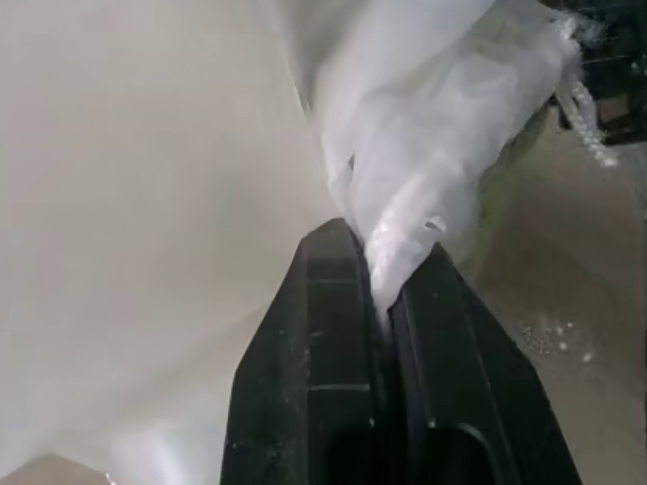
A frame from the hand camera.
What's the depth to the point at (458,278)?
It's about 7.1 cm away.
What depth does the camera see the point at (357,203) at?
About 8.0 cm.
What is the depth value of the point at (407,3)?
It's about 10.0 cm away.
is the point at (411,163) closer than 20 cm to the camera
Yes.
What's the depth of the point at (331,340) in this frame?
That's 6.4 cm.
